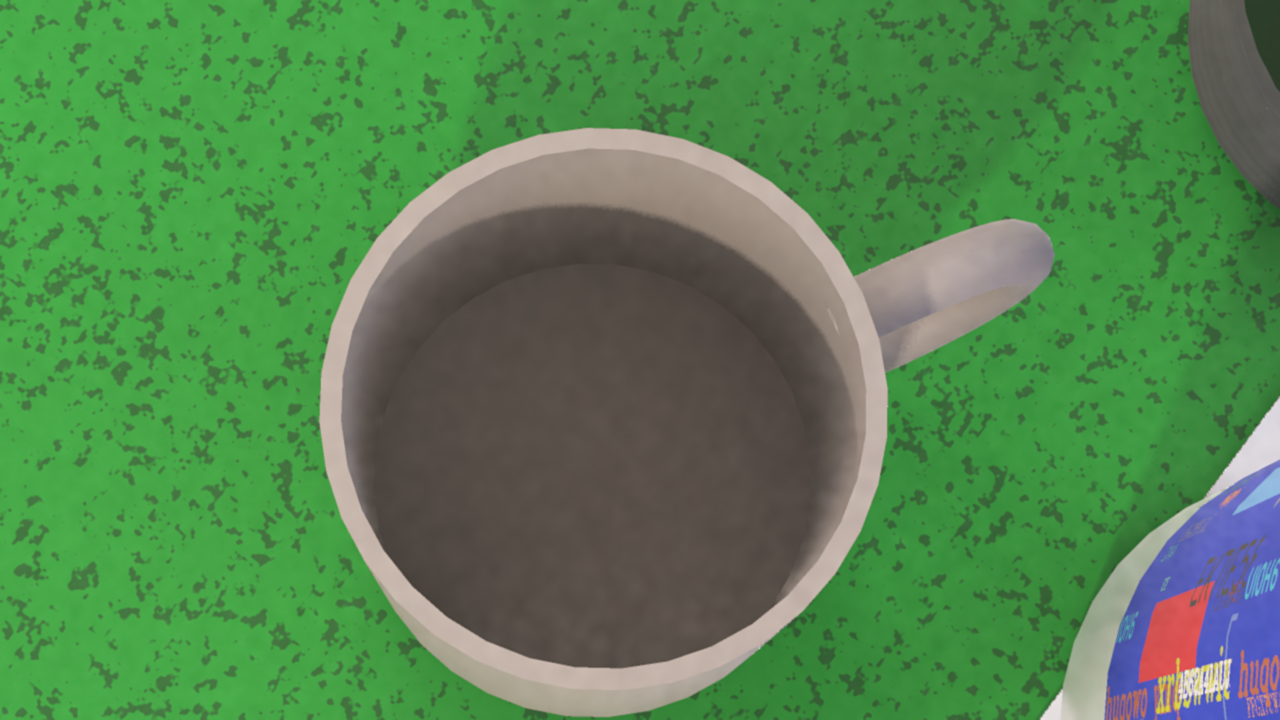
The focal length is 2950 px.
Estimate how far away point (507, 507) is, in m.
0.50
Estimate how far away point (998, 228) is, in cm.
43.7
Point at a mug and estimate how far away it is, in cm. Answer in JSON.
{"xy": [624, 409], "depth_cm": 50.0}
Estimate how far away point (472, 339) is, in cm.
50.1
